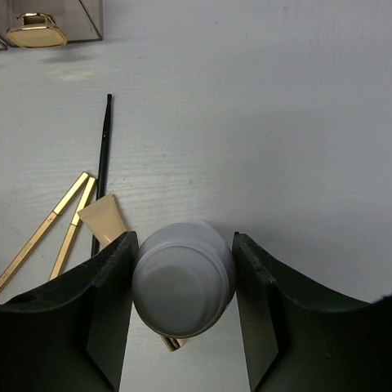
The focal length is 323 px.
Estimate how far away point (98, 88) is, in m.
0.259
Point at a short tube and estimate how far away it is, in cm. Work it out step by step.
Location: (101, 216)
Opposite edges: (90, 229), (119, 210)
Size in the image = √((119 - 90)² + (229 - 210)²) = 35 px
Actual size ≈ 2.6 cm
Distance = focal length · actual size / size in the image = 323 · 2.6 / 35 = 24.0 cm
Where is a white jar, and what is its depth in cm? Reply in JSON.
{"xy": [183, 282], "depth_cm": 10.1}
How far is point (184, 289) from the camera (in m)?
0.101
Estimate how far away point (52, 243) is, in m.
0.254
